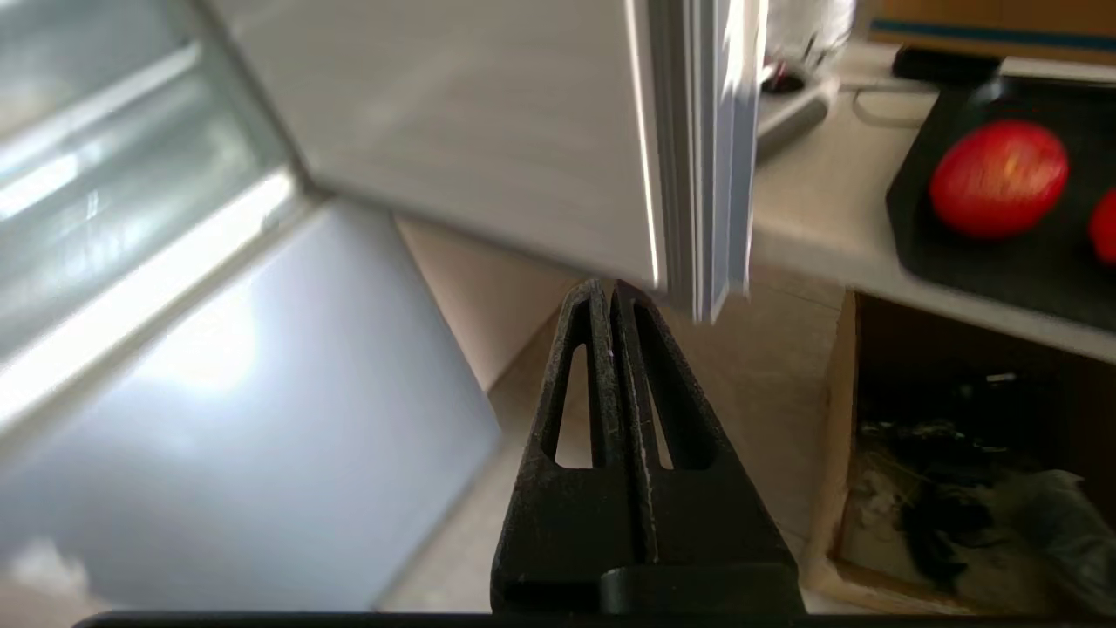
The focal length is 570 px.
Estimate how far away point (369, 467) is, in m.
1.040
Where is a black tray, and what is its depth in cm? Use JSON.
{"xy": [1036, 271], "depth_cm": 40.2}
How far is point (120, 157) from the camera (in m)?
0.648
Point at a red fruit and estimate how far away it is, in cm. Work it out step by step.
Position in the image: (1001, 173)
Edges: (961, 140), (1040, 219)
Span in the image = √((1040 - 961)² + (219 - 140)²) = 112 px
Physical span ≈ 7.9 cm
Distance = focal length · physical span / span in the image = 570 · 7.9 / 112 = 40.2 cm
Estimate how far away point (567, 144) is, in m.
0.434
